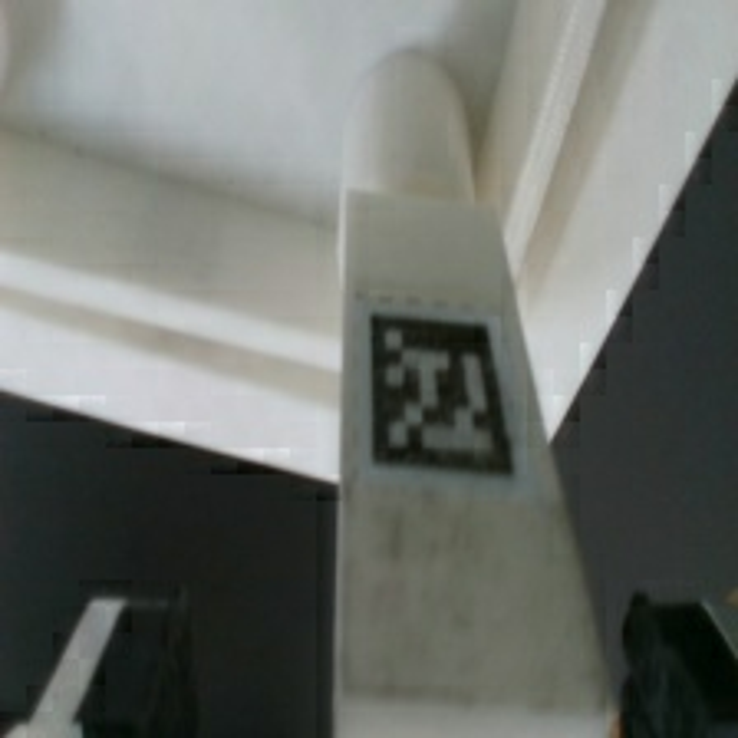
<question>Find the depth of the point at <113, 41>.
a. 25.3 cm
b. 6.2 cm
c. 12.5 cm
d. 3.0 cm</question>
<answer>c.</answer>
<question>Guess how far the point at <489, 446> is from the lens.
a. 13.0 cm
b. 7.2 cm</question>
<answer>b.</answer>
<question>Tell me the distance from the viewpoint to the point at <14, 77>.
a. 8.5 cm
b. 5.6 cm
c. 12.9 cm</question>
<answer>c.</answer>
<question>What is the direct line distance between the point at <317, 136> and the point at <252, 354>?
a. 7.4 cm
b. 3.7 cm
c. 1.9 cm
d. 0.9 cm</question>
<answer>b.</answer>
